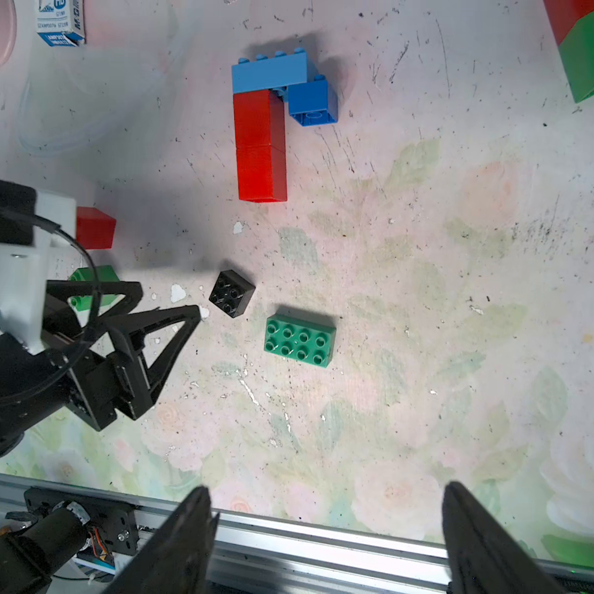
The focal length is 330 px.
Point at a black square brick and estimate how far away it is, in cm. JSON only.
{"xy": [231, 293], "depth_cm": 32.0}
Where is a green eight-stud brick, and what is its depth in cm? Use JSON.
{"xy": [299, 340], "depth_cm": 31.1}
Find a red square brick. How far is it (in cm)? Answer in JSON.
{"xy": [94, 228], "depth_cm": 35.1}
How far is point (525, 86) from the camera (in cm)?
24.2
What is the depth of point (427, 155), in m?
0.269
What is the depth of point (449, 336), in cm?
28.9
